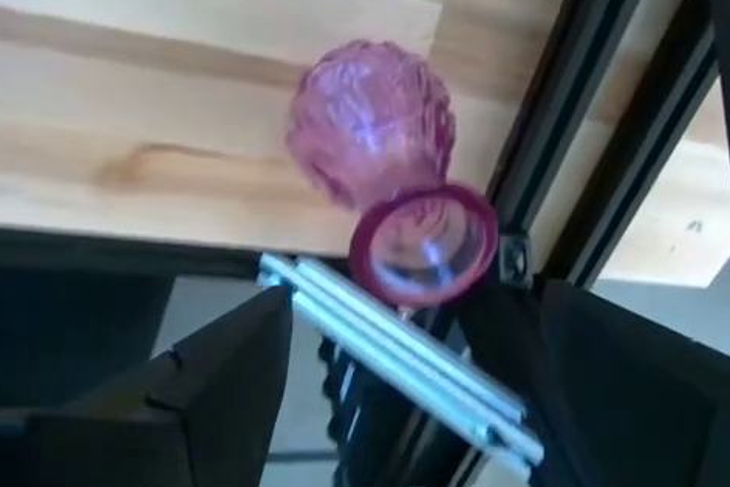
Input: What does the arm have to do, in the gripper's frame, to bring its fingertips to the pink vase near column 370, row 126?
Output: Left 0.011 metres, up 0.030 metres, forward 0.049 metres
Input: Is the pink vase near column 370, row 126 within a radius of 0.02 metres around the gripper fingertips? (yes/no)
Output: No
